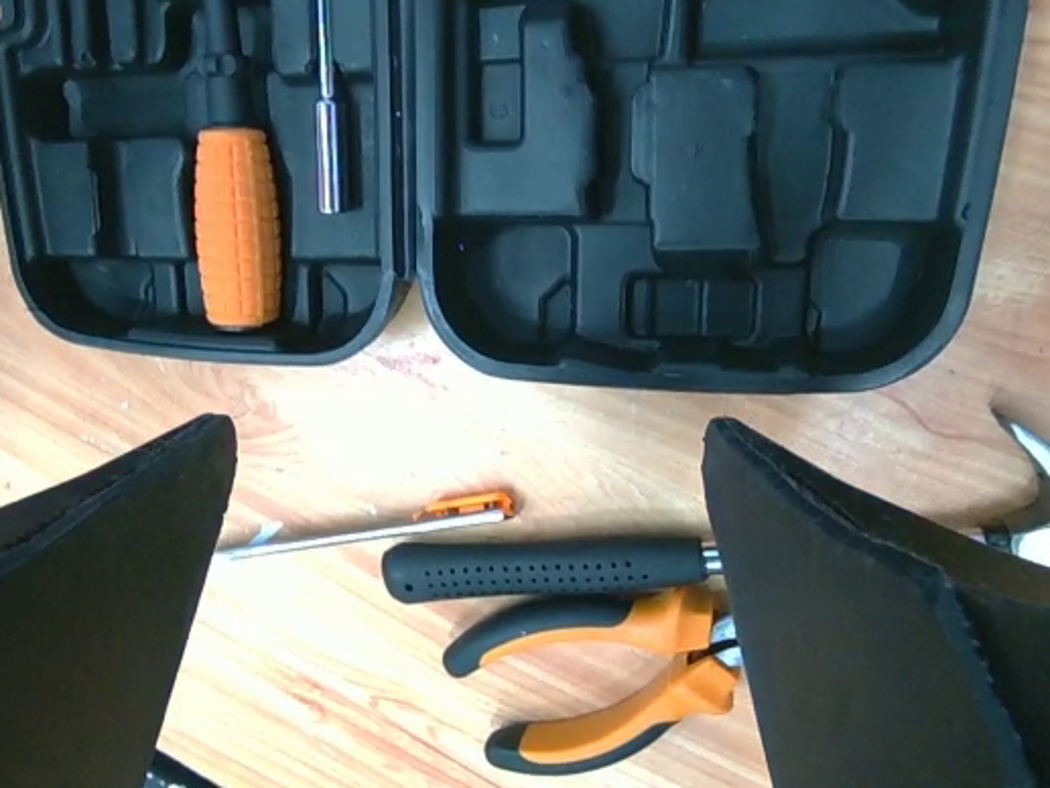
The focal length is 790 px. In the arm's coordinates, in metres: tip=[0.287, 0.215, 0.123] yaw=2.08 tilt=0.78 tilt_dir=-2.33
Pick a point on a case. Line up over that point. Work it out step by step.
Case: at (679, 100)
Spot straight below the gripper: (553, 371)
Offset right in the image ≈ 0.032 m
Offset up in the image ≈ 0.072 m
Image right, in the arm's axes = (cos(yaw), sin(yaw)) = (cos(2.08), sin(2.08)) = (-0.487, 0.873)
Image up, in the arm's axes = (-sin(yaw), cos(yaw)) = (-0.873, -0.487)
Move = offset right * image right + offset up * image up = 0.032 * (-0.487, 0.873) + 0.072 * (-0.873, -0.487) = (-0.078, -0.007) m
Goal = tip + move = (0.287, 0.215) + (-0.078, -0.007) = (0.209, 0.208) m
Length of the move = sqrt((-0.078)^2 + (-0.007)^2) = 0.078 m
Lined up to begin with (within 0.02 m)? 0.078 >= 0.02, so no
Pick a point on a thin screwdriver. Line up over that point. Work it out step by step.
Thin screwdriver: at (327, 161)
Spot straight below the gripper: (553, 371)
Offset right in the image ≈ -0.072 m
Offset up in the image ≈ 0.060 m
Image right, in the arm's axes = (cos(yaw), sin(yaw)) = (cos(2.08), sin(2.08)) = (-0.487, 0.873)
Image up, in the arm's axes = (-sin(yaw), cos(yaw)) = (-0.873, -0.487)
Move = offset right * image right + offset up * image up = -0.072 * (-0.487, 0.873) + 0.060 * (-0.873, -0.487) = (-0.017, -0.092) m
Goal = tip + move = (0.287, 0.215) + (-0.017, -0.092) = (0.270, 0.123) m
Length of the move = sqrt((-0.017)^2 + (-0.092)^2) = 0.094 m
Lined up to begin with (within 0.02 m)? 0.094 >= 0.02, so no
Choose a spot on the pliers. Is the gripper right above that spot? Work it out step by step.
Pliers: at (675, 622)
Spot straight below the gripper: (553, 371)
Offset right in the image ≈ 0.035 m
Offset up in the image ≈ -0.078 m
Image right, in the arm's axes = (cos(yaw), sin(yaw)) = (cos(2.08), sin(2.08)) = (-0.487, 0.873)
Image up, in the arm's axes = (-sin(yaw), cos(yaw)) = (-0.873, -0.487)
Move = offset right * image right + offset up * image up = 0.035 * (-0.487, 0.873) + (-0.078) * (-0.873, -0.487) = (0.051, 0.069) m
Goal = tip + move = (0.287, 0.215) + (0.051, 0.069) = (0.338, 0.284) m
Length of the move = sqrt(0.051^2 + 0.069^2) = 0.086 m
Lined up (within 0.02 m)? 0.086 >= 0.02, so no
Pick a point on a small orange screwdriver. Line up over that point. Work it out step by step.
Small orange screwdriver: at (236, 212)
Spot straight below the gripper: (553, 371)
Offset right in the image ≈ -0.101 m
Offset up in the image ≈ 0.045 m
Image right, in the arm's axes = (cos(yaw), sin(yaw)) = (cos(2.08), sin(2.08)) = (-0.487, 0.873)
Image up, in the arm's axes = (-sin(yaw), cos(yaw)) = (-0.873, -0.487)
Move = offset right * image right + offset up * image up = -0.101 * (-0.487, 0.873) + 0.045 * (-0.873, -0.487) = (0.010, -0.110) m
Goal = tip + move = (0.287, 0.215) + (0.010, -0.110) = (0.297, 0.105) m
Length of the move = sqrt(0.010^2 + (-0.110)^2) = 0.110 m
Lined up to begin with (within 0.02 m)? 0.110 >= 0.02, so no
